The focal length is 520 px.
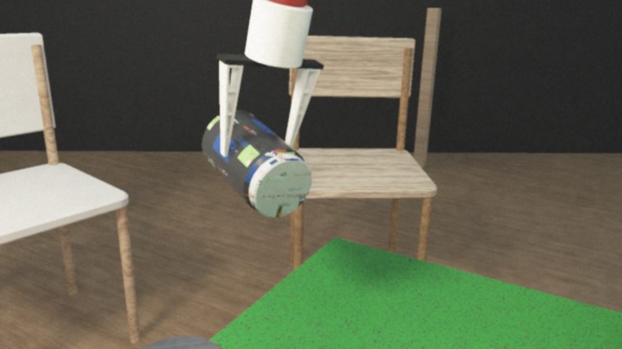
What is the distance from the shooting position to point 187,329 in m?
1.608

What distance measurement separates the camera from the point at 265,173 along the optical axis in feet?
1.869

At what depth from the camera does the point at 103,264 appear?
1.974m

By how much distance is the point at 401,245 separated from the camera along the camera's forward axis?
2163 mm

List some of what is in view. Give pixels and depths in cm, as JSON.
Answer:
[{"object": "jar", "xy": [259, 165], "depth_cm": 58.0}]

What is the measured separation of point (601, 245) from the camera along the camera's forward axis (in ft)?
7.205

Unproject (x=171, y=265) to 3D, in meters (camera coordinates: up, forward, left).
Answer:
(-0.343, 1.976, 0.526)

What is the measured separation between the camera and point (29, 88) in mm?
1532

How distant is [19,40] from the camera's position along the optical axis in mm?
1482

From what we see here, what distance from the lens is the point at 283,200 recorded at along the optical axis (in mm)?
603

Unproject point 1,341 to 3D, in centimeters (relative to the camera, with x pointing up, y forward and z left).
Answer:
(-48.6, 154.3, 90.0)
